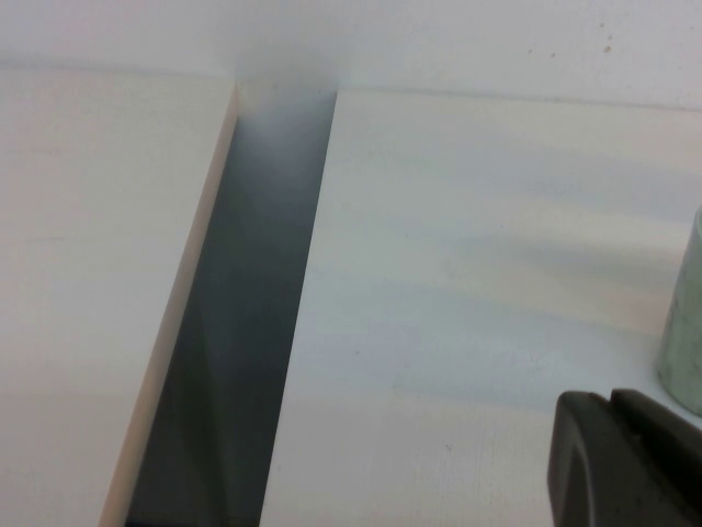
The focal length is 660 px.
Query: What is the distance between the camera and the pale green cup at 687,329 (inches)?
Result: 11.6 inches
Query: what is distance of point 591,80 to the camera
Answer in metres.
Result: 0.452 metres
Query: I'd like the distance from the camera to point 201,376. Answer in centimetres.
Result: 71.5 centimetres
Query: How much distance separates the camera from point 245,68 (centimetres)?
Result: 47.5 centimetres
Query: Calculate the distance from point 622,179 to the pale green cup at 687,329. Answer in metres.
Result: 0.163 metres
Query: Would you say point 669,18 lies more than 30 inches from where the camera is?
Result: nope
